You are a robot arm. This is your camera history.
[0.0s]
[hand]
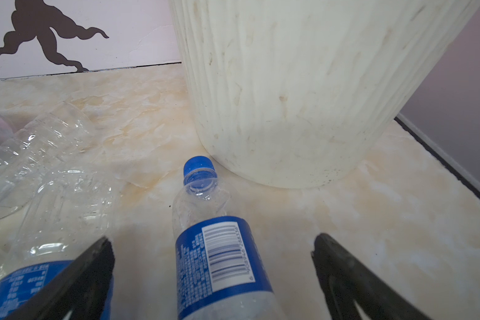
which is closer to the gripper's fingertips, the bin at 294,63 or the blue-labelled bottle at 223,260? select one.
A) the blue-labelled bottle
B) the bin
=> A
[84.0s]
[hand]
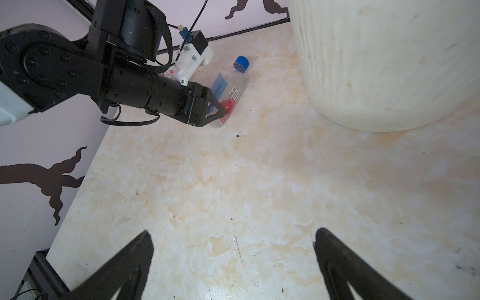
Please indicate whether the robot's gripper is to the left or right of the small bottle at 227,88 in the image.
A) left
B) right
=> B
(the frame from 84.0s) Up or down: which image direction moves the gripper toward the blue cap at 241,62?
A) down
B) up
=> B
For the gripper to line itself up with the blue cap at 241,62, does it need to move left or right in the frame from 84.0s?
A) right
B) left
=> A
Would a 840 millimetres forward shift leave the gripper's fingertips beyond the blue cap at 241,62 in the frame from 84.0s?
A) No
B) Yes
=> B
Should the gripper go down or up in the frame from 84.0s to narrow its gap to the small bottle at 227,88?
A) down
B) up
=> B
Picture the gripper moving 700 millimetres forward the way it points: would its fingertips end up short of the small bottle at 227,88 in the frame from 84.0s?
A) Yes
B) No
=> B
